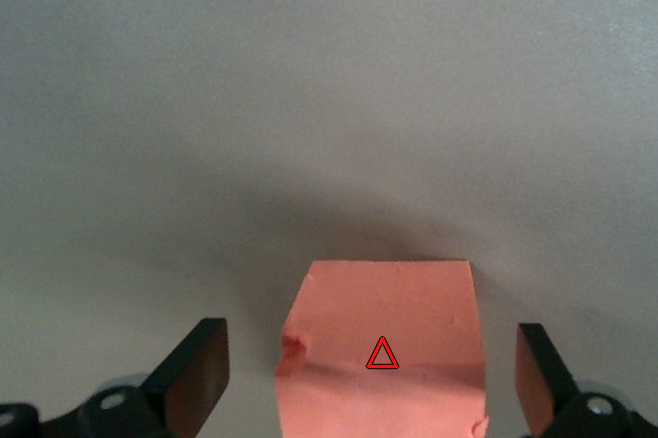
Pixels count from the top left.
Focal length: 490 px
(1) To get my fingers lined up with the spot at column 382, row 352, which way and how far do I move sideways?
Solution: Right: 0.4 centimetres.
